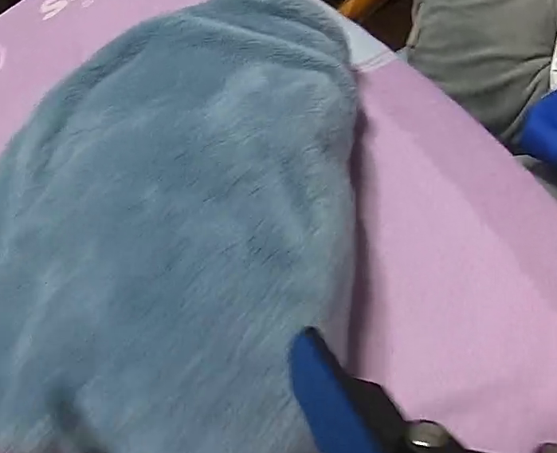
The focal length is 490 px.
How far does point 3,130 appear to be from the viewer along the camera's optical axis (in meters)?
0.44

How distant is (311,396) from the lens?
10.4 centimetres

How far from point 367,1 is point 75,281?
55.3cm

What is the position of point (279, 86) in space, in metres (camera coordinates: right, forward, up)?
(0.002, 0.214, 0.062)

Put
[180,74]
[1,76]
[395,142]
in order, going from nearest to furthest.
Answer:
[180,74]
[395,142]
[1,76]

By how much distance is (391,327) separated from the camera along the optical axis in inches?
7.82

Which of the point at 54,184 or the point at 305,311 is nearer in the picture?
the point at 305,311

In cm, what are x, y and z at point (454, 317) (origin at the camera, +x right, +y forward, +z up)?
(7.5, 19.2, -3.7)

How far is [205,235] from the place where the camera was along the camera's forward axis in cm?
15.4

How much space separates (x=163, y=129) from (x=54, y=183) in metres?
0.06

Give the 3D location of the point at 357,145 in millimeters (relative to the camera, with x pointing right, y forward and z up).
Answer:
(44, 262, 43)

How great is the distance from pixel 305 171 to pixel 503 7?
1.081ft

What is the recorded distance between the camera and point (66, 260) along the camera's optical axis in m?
0.17

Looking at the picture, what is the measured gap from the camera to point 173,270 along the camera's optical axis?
0.478ft

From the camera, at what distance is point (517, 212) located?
0.700 ft

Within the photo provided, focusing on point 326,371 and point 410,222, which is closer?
point 326,371

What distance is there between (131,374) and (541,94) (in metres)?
0.39

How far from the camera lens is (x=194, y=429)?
11.9cm

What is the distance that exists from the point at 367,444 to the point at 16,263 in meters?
0.17

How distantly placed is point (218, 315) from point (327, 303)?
0.04 metres

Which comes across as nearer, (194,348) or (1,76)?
(194,348)

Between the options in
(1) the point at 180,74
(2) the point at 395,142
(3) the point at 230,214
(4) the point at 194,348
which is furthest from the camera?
(2) the point at 395,142

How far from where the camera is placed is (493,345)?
180 mm
